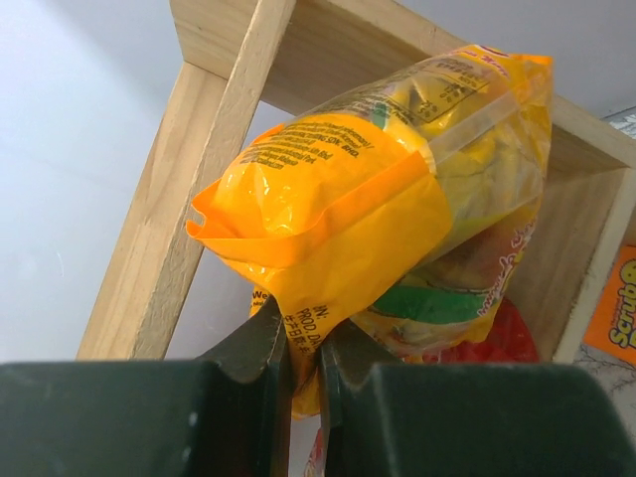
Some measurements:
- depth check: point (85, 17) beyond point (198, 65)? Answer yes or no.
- Yes
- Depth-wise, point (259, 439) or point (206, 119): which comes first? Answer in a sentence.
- In the comparison between point (259, 439) and point (206, 119), the closer to the camera is point (259, 439).
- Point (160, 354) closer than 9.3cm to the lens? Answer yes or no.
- No
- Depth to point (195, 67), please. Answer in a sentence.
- Along the camera's viewing axis, point (195, 67) is 33.6cm out.
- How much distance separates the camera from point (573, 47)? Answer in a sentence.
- Looking through the camera, point (573, 47) is about 43.2cm away.
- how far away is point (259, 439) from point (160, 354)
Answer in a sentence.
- The actual distance between point (160, 354) and point (259, 439) is close to 12.2cm.
